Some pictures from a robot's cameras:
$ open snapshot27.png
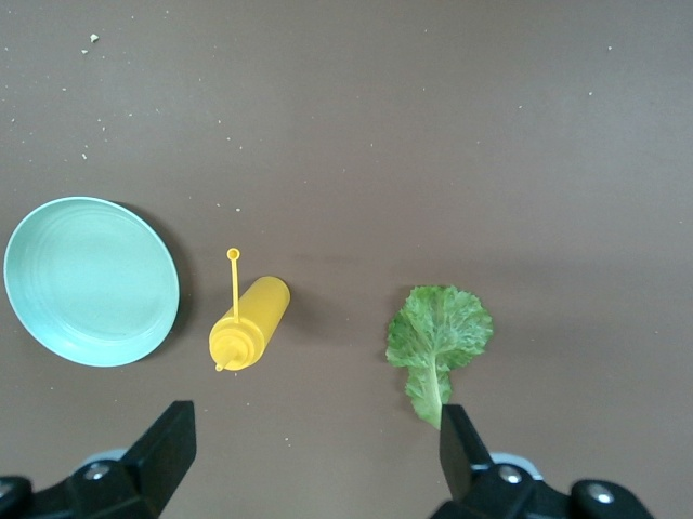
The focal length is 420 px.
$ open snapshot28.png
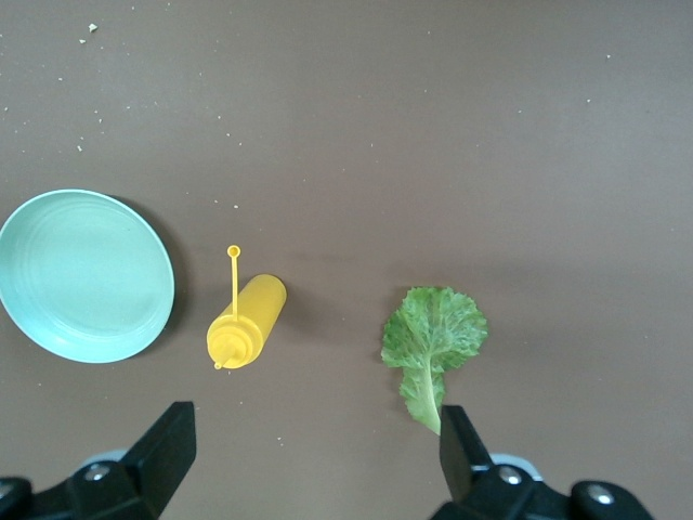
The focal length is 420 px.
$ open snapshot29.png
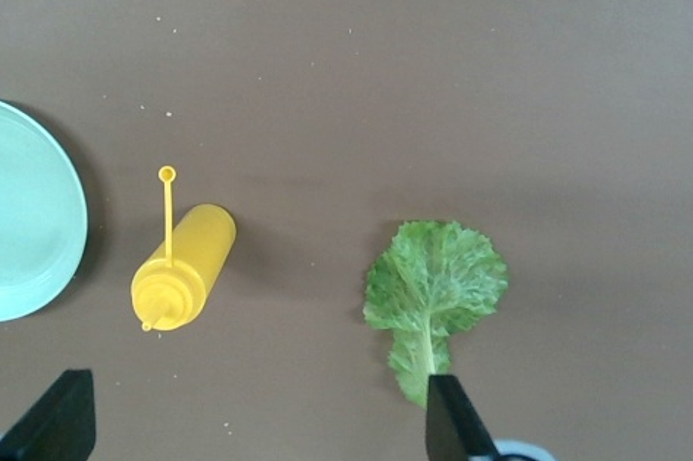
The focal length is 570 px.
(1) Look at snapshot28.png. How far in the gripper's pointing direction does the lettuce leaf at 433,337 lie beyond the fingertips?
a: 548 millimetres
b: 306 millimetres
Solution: b
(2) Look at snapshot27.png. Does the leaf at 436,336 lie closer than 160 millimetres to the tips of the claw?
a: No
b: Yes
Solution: a
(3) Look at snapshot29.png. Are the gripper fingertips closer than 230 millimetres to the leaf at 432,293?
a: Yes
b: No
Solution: b
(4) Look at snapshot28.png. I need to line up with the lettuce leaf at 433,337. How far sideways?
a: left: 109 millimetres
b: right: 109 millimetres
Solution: b
